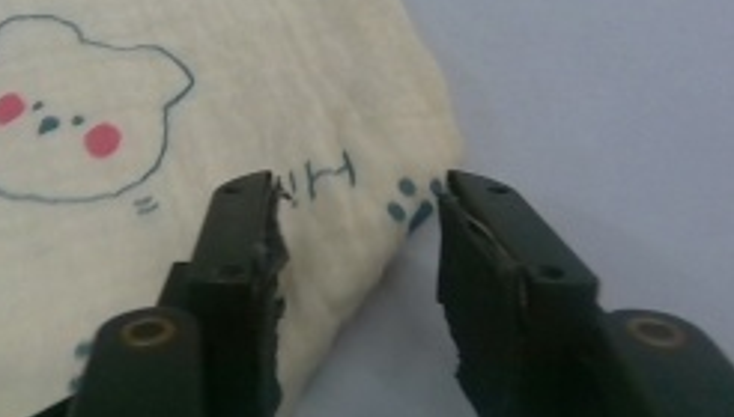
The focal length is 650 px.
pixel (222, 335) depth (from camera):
3 inches
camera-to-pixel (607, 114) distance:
6 inches
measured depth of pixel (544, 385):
3 inches
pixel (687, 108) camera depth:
6 inches
